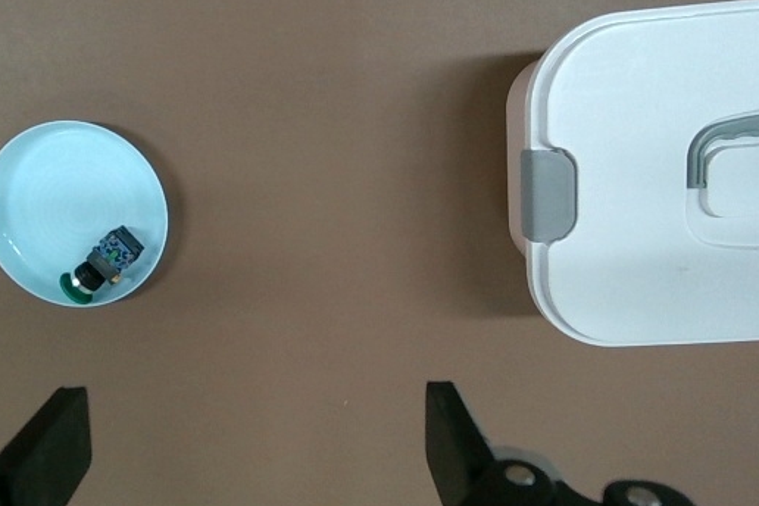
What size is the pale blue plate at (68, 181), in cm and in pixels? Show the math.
True size ≈ 18.7 cm
Edges: (5, 145), (142, 281)
Size in pixels = √((142 − 5)² + (281 − 145)²) = 193 px
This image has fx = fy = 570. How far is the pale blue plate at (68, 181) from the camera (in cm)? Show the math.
Distance = focal length × true size / size in pixels = 570 × 18.7 / 193 = 55.2 cm
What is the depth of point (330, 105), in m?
0.543
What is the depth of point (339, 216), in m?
0.560
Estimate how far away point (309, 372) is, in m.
0.589
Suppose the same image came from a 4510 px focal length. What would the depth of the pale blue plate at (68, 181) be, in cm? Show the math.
Distance = focal length × true size / size in pixels = 4510 × 18.7 / 193 = 437.0 cm
